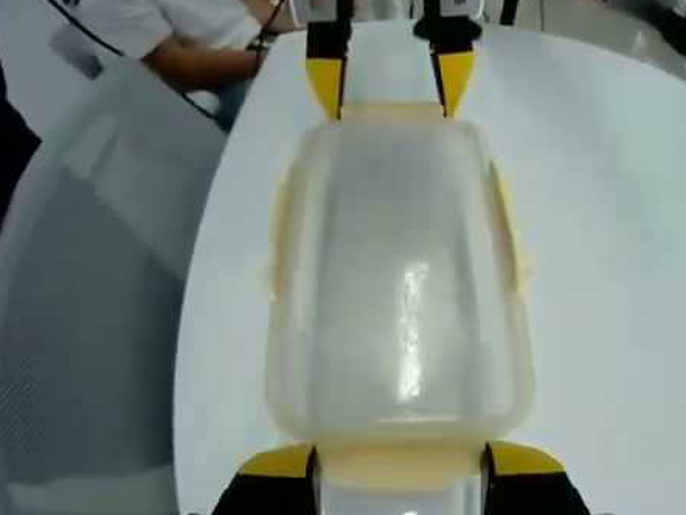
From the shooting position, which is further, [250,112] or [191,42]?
[191,42]

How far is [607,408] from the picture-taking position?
163 millimetres

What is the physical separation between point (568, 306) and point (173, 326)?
0.336m

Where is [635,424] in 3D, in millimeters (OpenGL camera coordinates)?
(218, -125, -150)

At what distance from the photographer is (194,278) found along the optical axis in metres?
0.273

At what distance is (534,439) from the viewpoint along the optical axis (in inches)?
6.65

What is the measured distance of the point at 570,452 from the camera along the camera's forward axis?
15.8cm

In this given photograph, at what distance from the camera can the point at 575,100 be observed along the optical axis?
306mm

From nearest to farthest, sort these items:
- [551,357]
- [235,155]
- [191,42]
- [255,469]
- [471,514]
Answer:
[255,469], [471,514], [551,357], [235,155], [191,42]

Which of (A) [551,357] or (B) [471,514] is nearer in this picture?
(B) [471,514]

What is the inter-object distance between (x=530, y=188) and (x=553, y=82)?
0.213 m

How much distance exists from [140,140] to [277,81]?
7.96 inches

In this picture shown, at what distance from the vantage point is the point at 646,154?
256 mm

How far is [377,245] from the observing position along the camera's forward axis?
20.2 centimetres

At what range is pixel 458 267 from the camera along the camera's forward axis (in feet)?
0.625

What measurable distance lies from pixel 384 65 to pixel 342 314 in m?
0.334

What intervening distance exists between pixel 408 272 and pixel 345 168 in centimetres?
9.1

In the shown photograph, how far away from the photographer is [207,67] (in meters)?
0.566

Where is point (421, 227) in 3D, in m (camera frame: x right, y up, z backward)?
(0.049, 0.020, -0.203)

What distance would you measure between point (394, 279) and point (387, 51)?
0.355 metres

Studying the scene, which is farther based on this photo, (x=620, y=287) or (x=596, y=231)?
(x=596, y=231)

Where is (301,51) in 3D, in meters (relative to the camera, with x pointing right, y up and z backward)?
(-0.073, 0.304, -0.418)

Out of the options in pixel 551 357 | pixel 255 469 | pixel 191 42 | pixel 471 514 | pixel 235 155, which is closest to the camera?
pixel 255 469
